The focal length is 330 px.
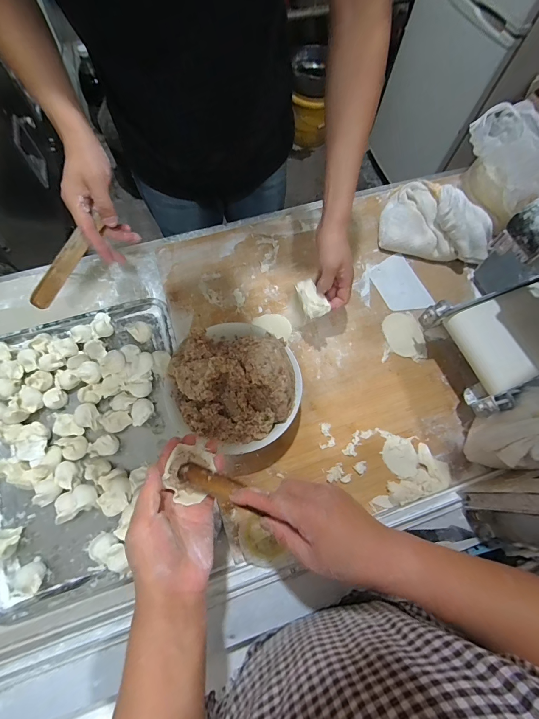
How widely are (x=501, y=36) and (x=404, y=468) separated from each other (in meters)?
1.351

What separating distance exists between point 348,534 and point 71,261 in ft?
1.527

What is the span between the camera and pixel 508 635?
0.864 ft

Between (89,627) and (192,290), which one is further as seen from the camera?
(192,290)

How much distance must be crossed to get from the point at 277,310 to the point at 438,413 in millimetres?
323

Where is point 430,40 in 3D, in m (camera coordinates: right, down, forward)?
(0.607, -1.207, 1.244)

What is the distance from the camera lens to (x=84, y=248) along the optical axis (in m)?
0.441

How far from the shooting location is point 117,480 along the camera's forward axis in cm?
48.0

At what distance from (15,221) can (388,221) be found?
0.889 metres

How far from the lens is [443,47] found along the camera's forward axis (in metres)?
1.202

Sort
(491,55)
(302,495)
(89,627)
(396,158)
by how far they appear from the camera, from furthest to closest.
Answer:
(396,158) → (491,55) → (89,627) → (302,495)

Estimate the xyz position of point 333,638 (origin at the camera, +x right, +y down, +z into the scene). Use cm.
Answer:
(6.1, 26.8, 31.6)

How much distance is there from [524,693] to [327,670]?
0.140m

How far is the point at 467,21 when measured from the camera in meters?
1.092

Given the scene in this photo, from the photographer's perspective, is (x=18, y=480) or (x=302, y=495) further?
(x=18, y=480)

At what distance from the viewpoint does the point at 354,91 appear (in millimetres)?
419

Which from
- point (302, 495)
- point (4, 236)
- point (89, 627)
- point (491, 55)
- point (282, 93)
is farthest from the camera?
point (491, 55)

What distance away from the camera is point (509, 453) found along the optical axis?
0.418 meters

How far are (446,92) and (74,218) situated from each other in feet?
4.926

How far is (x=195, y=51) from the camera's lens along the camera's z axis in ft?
1.485

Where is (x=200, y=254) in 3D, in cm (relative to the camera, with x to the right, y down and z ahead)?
(-13.5, -20.5, 64.0)

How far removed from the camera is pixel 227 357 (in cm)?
43.3

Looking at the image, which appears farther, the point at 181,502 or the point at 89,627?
the point at 89,627
